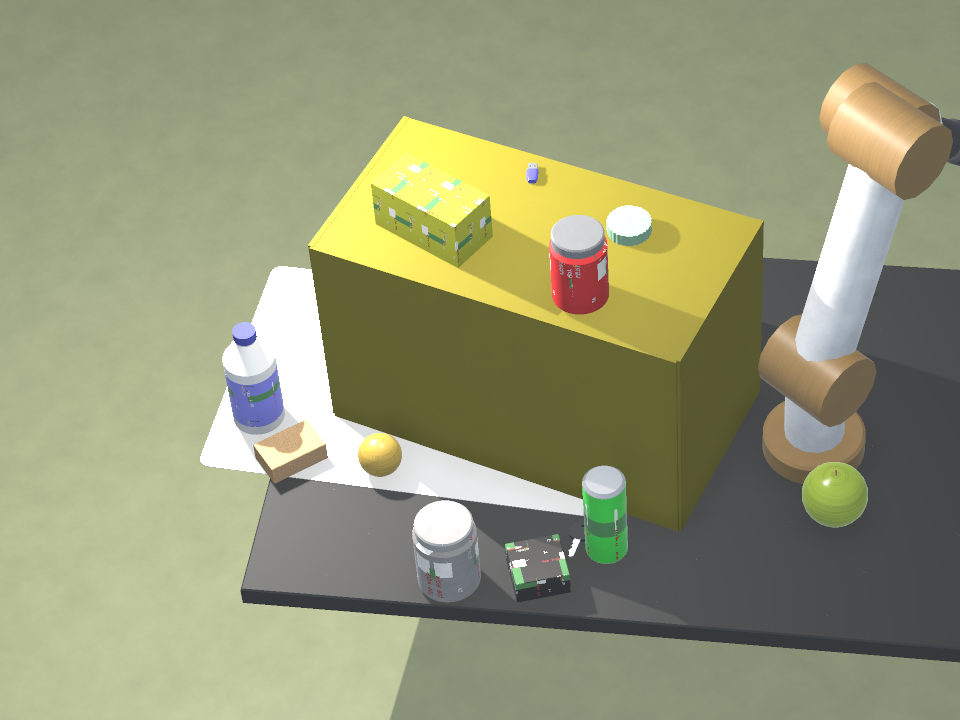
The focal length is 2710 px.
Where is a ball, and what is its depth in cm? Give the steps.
Position in the image: (379, 454)
Endpoints: (358, 455), (401, 455)
Size in the image = 401 − 358 = 43 px
Real size ≈ 5.5 cm
Depth = focal length × real size / size in the image = 2710 × 5.5 / 43 = 346.6 cm
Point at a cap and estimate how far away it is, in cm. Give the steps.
Position in the image: (629, 225)
Endpoints: (607, 225), (651, 225)
Size in the image = 651 − 607 = 44 px
Real size ≈ 5.4 cm
Depth = focal length × real size / size in the image = 2710 × 5.4 / 44 = 332.6 cm
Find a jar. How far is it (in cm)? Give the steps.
Position in the image: (446, 551)
Endpoints: (441, 501), (451, 601)
Size in the image = √((451 − 441)² + (601 − 501)²) = 100 px
Real size ≈ 12.8 cm
Depth = focal length × real size / size in the image = 2710 × 12.8 / 100 = 346.9 cm
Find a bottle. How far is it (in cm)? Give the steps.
Position in the image: (253, 382)
Endpoints: (227, 382), (277, 373)
Size in the image = √((277 − 227)² + (382 − 373)²) = 51 px
Real size ≈ 6.6 cm
Depth = focal length × real size / size in the image = 2710 × 6.6 / 51 = 350.7 cm
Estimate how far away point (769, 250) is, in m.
4.69
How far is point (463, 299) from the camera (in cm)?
327.1
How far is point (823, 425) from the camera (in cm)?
339.1
